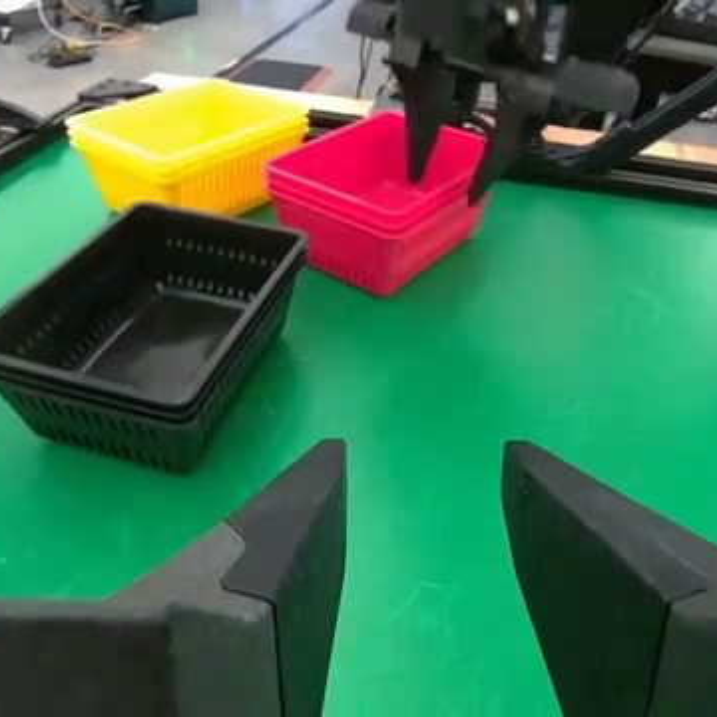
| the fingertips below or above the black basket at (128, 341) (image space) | below |
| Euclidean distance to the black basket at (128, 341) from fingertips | 315 millimeters |
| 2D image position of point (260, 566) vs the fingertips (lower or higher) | lower |
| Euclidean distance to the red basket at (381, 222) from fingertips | 308 millimeters |
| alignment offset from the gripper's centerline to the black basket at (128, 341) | left by 151 millimeters / down by 62 millimeters |
